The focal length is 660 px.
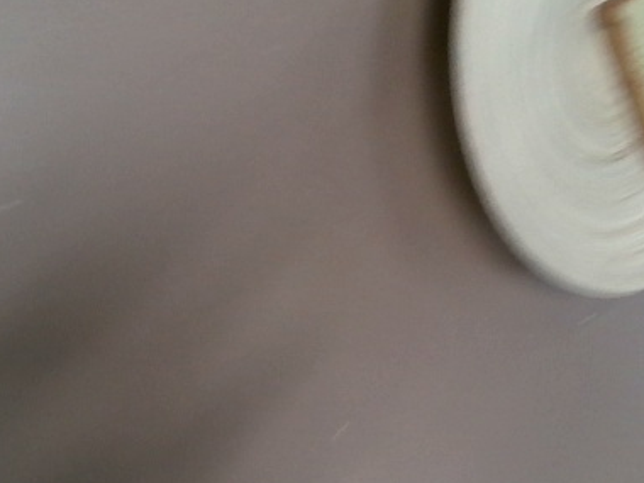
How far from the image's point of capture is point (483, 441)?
1.405ft

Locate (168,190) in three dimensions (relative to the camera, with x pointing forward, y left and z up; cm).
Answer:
(30.8, 7.2, 2.3)

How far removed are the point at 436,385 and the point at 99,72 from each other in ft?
0.856

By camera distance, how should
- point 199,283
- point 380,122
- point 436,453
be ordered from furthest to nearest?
point 436,453 > point 380,122 > point 199,283

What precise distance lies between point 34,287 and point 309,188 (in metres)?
0.145

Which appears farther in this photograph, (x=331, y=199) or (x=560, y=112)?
(x=560, y=112)

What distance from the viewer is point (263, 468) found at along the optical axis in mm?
343

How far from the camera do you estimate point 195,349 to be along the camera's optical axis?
1.046ft

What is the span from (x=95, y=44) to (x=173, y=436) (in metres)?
0.186

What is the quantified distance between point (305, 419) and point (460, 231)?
0.483 ft

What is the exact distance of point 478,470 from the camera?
1.402 feet

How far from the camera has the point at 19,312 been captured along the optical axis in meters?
0.276

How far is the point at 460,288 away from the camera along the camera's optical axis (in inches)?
16.07

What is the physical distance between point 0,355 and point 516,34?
0.330 metres

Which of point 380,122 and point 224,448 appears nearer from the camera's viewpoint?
point 224,448

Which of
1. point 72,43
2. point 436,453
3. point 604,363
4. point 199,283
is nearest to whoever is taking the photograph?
point 72,43

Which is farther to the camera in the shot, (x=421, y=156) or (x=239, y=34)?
(x=421, y=156)

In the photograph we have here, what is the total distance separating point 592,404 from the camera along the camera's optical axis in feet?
1.585

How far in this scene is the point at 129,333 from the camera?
0.989ft

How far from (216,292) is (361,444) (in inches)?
5.18

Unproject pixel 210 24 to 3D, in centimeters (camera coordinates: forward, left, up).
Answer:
(31.4, 5.2, 10.1)

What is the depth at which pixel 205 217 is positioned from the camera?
12.54 inches

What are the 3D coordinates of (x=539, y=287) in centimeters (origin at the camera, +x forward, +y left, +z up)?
(44.5, -14.5, -3.1)
